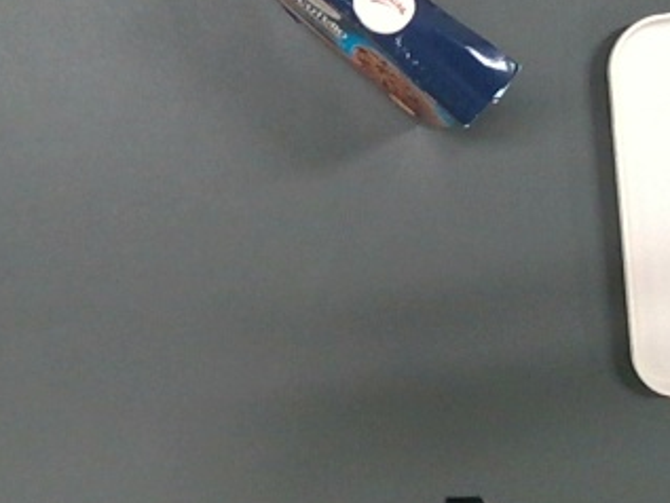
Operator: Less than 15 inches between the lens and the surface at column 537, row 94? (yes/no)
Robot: No.
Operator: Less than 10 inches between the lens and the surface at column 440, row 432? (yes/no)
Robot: No.
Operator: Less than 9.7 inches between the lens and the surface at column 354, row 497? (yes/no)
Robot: No.
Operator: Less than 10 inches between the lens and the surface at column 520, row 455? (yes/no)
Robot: No.
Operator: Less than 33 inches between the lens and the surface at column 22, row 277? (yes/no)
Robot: Yes.
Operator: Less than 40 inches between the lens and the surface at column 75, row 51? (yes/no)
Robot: Yes.
